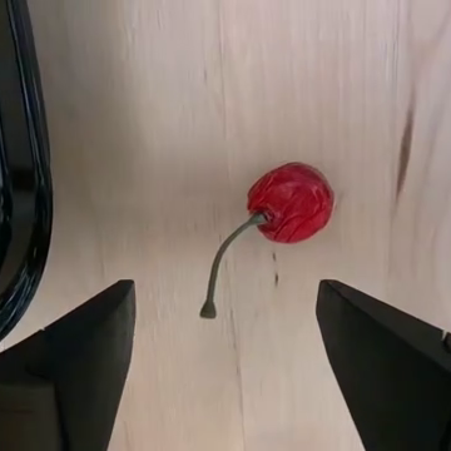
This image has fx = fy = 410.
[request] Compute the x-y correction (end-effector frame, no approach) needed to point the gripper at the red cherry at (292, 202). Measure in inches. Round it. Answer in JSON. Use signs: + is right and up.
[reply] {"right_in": 1, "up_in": 1}
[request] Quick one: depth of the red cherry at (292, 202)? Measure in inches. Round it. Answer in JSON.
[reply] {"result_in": 4}
